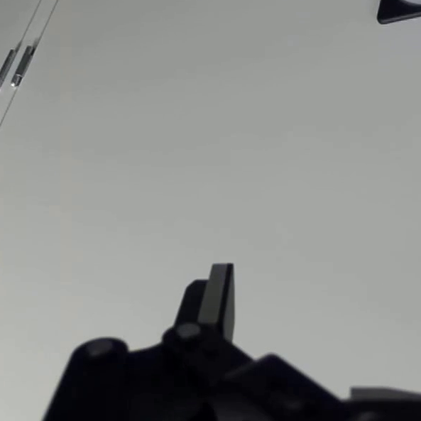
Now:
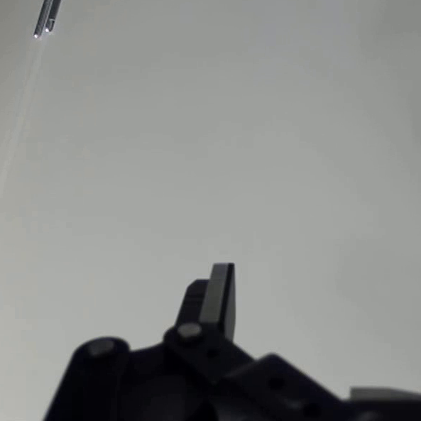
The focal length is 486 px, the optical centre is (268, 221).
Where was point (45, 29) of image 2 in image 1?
[9, 83]
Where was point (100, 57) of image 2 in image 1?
[92, 126]
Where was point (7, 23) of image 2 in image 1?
out of view
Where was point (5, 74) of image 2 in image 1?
out of view
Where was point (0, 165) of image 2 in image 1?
out of view
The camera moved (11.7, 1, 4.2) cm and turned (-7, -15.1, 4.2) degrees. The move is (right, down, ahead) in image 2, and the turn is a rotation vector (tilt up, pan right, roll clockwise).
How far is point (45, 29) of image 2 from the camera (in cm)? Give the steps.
Match in image 1: (9, 83)
Lens distortion: small
Corrected for the turn = (9, 83) rotated by (7, 15.1, -4.2) degrees = (139, 47)
Disparity in x = 139 - 45 = 94 px
Pixels from centre = 139 - 268 = -129 px
Depth = (focal length * move right - pixels from centre * move ahead) / disparity = (486 * 11.7 - (-129) * 4.2) / 94 = (5686.2 - (-541.8)) / 94 = 6228 / 94 = 66.3 cm
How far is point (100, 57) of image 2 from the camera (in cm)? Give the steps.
Match in image 1: (92, 126)
Lens distortion: small
Corrected for the turn = (92, 126) rotated by (7, 15.1, -4.2) degrees = (216, 78)
Disparity in x = 216 - 100 = 116 px
Pixels from centre = 216 - 268 = -52 px
Depth = (focal length * move right - pixels from centre * move ahead) / disparity = (486 * 11.7 - (-52) * 4.2) / 116 = (5686.2 - (-218.4)) / 116 = 5904.6 / 116 = 50.9 cm
